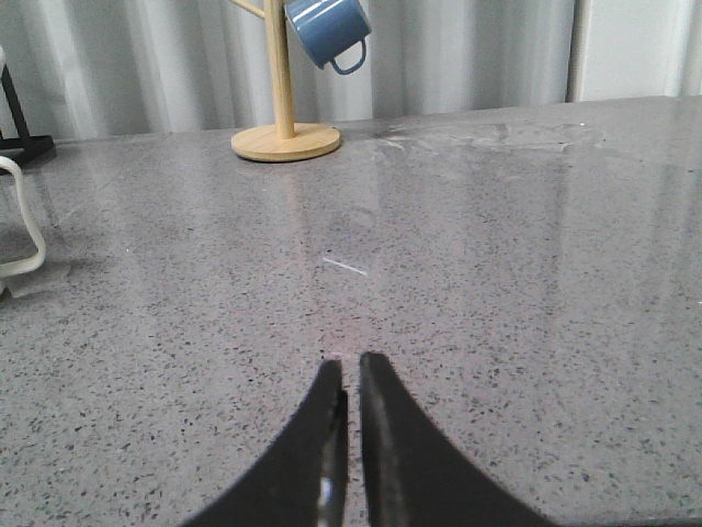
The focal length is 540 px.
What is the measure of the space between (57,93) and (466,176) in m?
0.56

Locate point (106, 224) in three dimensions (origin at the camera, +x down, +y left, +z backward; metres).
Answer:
(-0.023, 0.204, -0.444)

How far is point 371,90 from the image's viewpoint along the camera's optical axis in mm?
721

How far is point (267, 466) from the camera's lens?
0.240 feet

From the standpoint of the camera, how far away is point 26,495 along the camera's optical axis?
0.20 meters

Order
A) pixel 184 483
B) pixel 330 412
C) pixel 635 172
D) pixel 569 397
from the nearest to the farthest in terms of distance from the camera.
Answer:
pixel 330 412 < pixel 184 483 < pixel 569 397 < pixel 635 172

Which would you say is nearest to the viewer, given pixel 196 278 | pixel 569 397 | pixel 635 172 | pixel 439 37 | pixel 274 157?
pixel 569 397

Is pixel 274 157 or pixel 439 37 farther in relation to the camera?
pixel 439 37

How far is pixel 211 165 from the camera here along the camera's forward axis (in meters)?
0.59

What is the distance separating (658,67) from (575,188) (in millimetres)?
391

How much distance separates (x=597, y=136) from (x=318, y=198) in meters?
0.32

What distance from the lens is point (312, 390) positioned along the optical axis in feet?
0.32

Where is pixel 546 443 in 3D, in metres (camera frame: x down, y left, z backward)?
(0.070, -0.070, -0.199)

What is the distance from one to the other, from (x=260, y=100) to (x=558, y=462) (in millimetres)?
643

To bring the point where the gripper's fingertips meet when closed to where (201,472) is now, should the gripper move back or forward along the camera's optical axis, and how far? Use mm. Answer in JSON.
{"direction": "forward", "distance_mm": 82}

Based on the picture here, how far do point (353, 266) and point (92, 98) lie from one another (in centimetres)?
54.7

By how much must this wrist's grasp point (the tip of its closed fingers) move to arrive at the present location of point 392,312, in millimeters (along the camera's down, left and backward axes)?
(1, -19, -172)

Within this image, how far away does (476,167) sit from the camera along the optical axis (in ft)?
1.67

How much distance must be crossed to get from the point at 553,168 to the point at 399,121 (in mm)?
276

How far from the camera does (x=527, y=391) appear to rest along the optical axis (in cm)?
22.5

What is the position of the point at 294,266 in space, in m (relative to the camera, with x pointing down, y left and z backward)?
(0.009, 0.040, -0.348)

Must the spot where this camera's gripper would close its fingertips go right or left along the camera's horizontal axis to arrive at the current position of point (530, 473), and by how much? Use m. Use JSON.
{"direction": "right", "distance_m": 0.060}

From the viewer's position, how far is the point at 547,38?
69.3 cm

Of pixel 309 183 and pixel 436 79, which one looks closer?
pixel 309 183

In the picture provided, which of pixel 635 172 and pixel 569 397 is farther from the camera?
pixel 635 172

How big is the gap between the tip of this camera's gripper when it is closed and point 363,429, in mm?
19

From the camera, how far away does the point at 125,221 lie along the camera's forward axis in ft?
1.47
